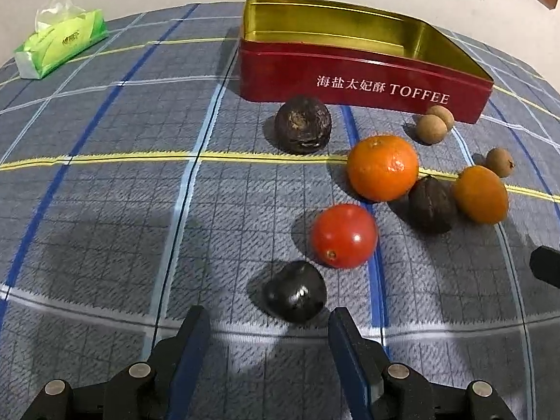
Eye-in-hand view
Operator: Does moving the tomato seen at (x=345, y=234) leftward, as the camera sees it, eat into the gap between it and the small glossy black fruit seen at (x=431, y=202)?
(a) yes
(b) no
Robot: b
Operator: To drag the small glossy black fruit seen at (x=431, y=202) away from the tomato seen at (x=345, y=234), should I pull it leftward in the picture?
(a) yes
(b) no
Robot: b
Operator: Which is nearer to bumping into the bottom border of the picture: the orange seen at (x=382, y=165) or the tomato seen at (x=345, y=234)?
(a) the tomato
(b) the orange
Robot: a
